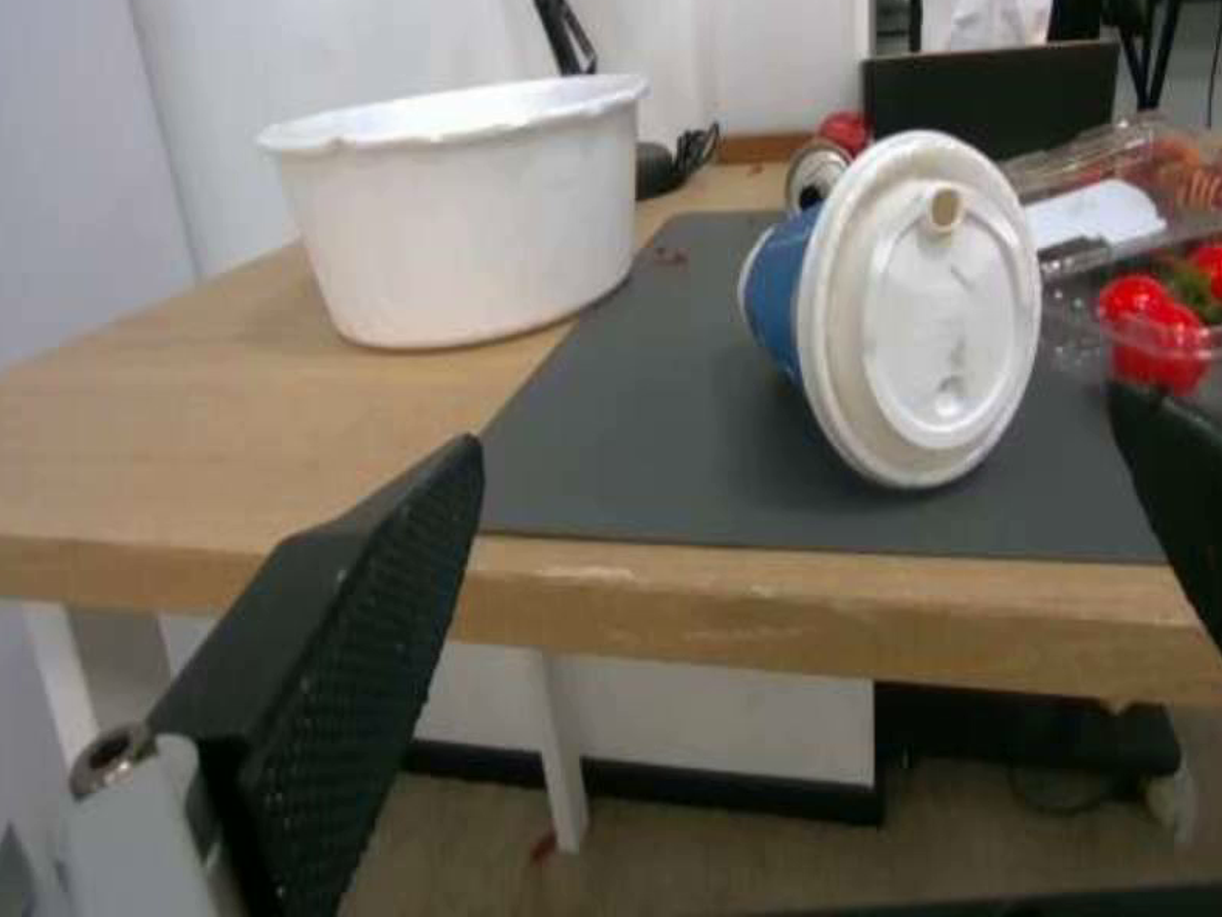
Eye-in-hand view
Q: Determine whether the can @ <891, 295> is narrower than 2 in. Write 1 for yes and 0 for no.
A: 0
